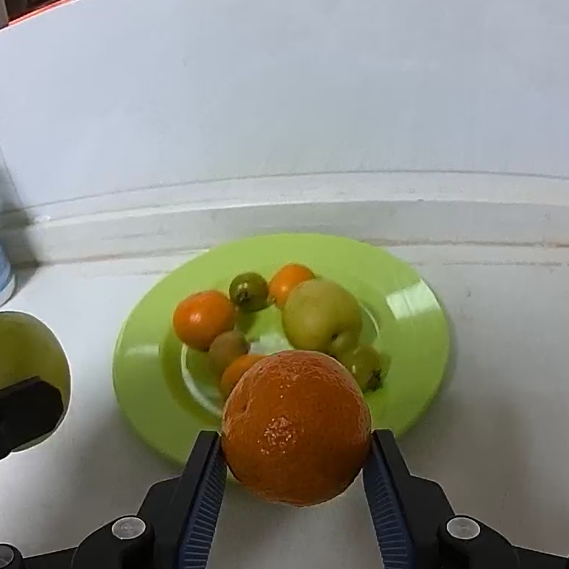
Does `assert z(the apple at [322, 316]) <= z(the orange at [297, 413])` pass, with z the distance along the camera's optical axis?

No.

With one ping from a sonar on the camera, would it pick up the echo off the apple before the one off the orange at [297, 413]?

No.

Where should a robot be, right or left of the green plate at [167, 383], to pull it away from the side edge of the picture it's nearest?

Right.

